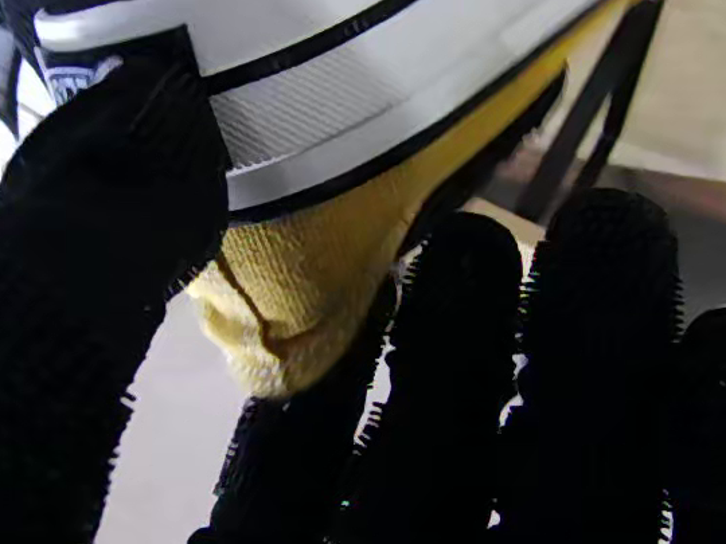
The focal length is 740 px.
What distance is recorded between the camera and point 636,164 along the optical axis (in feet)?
2.022

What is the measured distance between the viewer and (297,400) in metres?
0.128

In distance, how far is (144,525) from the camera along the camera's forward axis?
691 mm

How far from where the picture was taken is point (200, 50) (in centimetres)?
10.0

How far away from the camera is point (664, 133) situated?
1.798ft

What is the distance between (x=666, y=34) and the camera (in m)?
0.448

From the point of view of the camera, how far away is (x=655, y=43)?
0.461 m
